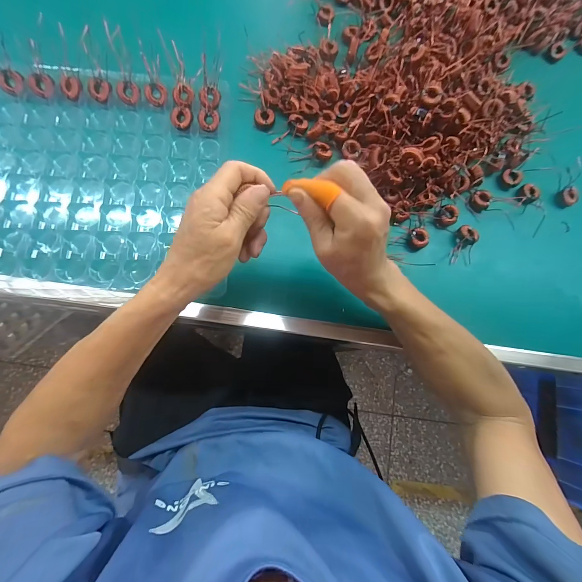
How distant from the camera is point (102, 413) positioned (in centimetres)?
27.1

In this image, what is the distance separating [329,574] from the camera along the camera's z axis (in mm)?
170

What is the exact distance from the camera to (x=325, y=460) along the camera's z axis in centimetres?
28.2

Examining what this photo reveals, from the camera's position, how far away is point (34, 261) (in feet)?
1.035

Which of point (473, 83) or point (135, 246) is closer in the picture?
point (135, 246)

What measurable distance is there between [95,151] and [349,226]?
33.7cm

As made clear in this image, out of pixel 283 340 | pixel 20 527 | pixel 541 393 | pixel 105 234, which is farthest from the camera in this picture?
pixel 541 393

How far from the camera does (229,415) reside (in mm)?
417

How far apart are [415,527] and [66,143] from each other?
52.8 cm

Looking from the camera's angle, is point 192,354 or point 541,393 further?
point 541,393

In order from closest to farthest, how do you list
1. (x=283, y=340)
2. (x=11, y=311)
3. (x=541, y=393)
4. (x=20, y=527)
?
(x=20, y=527), (x=283, y=340), (x=11, y=311), (x=541, y=393)

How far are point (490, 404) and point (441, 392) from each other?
5.0 centimetres

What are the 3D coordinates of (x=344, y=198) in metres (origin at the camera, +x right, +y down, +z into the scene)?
(0.042, -0.073, 0.228)

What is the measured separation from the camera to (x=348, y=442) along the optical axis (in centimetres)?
42.3

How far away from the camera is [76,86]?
1.177 feet

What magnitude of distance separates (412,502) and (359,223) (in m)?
1.134

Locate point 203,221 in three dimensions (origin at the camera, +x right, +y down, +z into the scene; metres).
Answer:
(-0.068, -0.054, 0.225)

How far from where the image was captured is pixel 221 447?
0.349 metres

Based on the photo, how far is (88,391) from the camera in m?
0.253

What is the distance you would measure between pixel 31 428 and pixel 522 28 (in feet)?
2.539

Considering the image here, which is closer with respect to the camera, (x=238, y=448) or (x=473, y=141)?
(x=238, y=448)

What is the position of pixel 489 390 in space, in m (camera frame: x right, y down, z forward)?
(0.196, 0.099, 0.287)

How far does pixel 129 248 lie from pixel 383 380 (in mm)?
963
